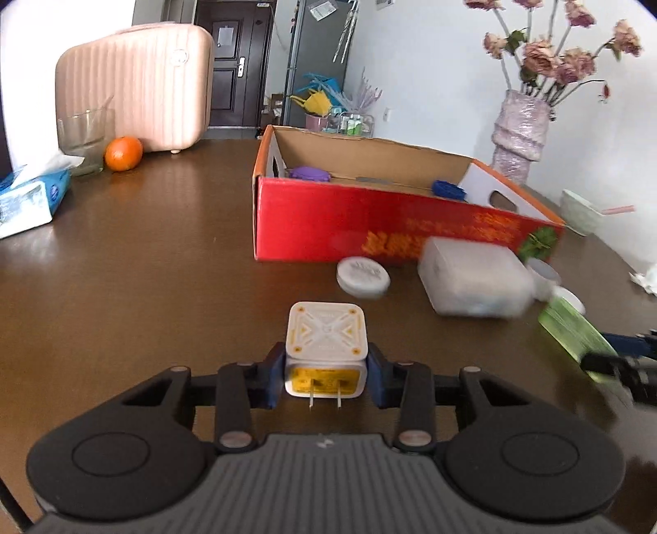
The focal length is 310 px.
| straight-line distance the spot at pixel x=290, y=268 to the green bottle located at x=570, y=333 | 0.239 m |
| viewer distance to the green bottle located at x=570, y=333 | 0.191 m |
| farther one between the spot at pixel x=392, y=125 and the spot at pixel x=120, y=139 | The spot at pixel x=392, y=125 |
